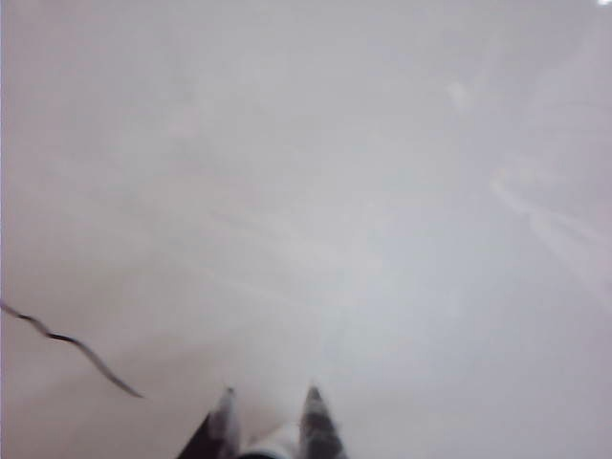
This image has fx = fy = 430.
Need depth of the surface at (295, 385) from the camera. No need to be exact. Answer in a sentence. -> It's 19 centimeters away.
Give the 3D distance separating the surface at (261, 404) and the surface at (327, 388). No need to be exact. Answer in a sentence. -> The distance is about 3 centimeters.
Depth of the surface at (289, 388) from the viewer? No need to be exact. Answer in a sentence. -> I'd say 20 centimeters.
Give me the depth of the surface at (261, 404). No need to be exact. Answer in a sentence. -> It's 20 centimeters away.
Along the viewing direction, how far away is the surface at (327, 388)? No need to be exact. Answer in a sentence. -> It's 19 centimeters away.
